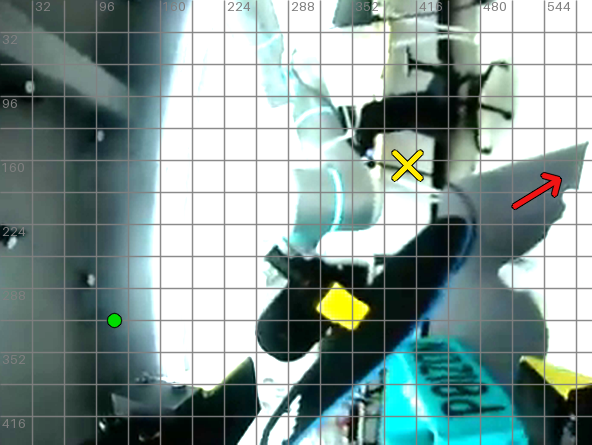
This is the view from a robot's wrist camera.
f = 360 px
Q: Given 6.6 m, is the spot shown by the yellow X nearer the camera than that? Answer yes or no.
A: yes
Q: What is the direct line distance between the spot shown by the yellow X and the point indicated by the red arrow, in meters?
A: about 3.00 m
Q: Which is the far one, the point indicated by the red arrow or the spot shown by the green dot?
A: the spot shown by the green dot
